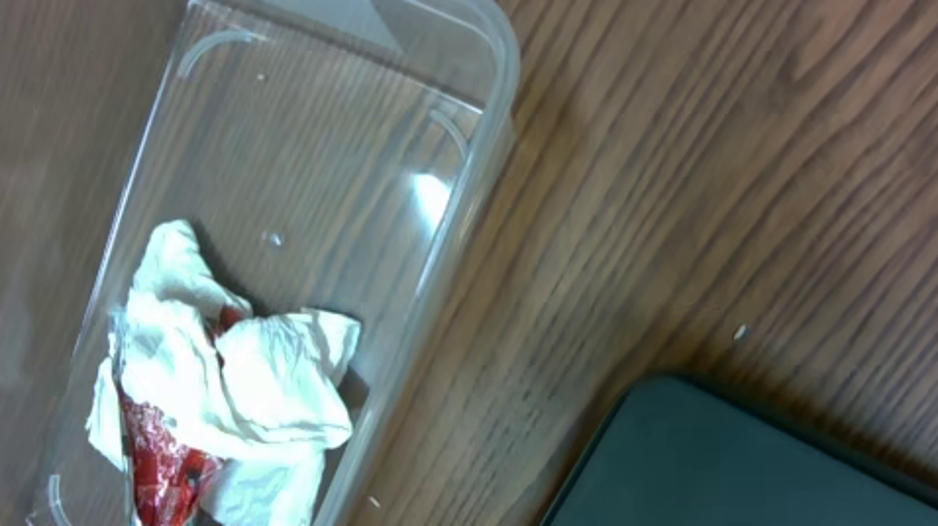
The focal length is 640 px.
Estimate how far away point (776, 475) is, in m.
0.238
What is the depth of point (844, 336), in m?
0.230
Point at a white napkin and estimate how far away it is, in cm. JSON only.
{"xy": [256, 411], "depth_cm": 26.0}
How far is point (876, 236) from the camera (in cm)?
22.3
